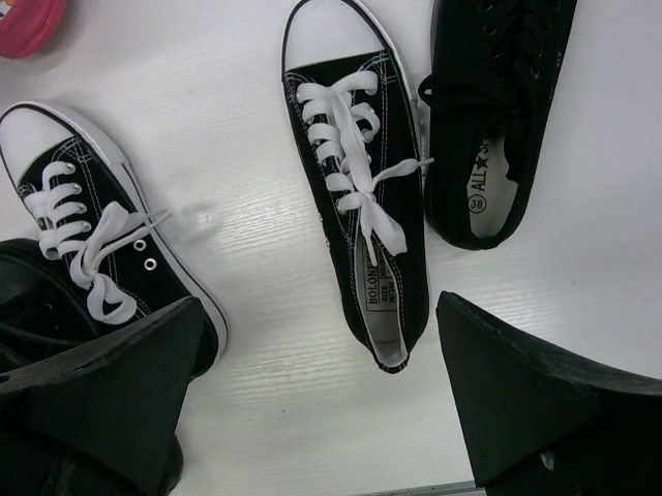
deeper object, the spot at pixel 129,335 vs the spot at pixel 482,114: spot at pixel 482,114
the spot at pixel 112,315 depth (from camera) (millimeters): 304
straight-line distance the spot at pixel 112,315 to the spot at pixel 182,55 (millimeters): 211
